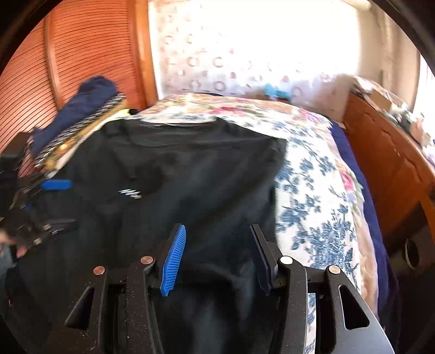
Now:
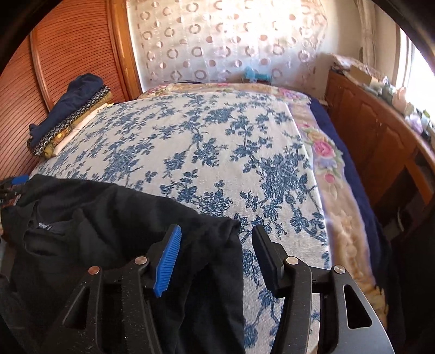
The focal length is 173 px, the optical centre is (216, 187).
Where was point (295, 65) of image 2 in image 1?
[315, 85]
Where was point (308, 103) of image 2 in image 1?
[330, 128]
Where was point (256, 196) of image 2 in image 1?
hidden
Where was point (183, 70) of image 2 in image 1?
[202, 79]
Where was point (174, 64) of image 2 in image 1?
[193, 72]
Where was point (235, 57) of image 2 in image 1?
[257, 71]
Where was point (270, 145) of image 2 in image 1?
[318, 207]
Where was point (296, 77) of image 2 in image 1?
[316, 97]
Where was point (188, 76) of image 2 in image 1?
[207, 86]
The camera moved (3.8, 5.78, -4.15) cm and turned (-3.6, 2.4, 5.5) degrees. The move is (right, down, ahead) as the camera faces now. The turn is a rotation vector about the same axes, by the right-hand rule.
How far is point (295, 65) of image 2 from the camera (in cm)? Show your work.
In image 1: (315, 85)
Lens distortion: too large to triangulate
Estimated depth ≈ 137.1 cm
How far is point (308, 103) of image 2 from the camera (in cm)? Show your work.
In image 1: (330, 128)
Lens distortion: too large to triangulate
Estimated depth ≈ 100.6 cm
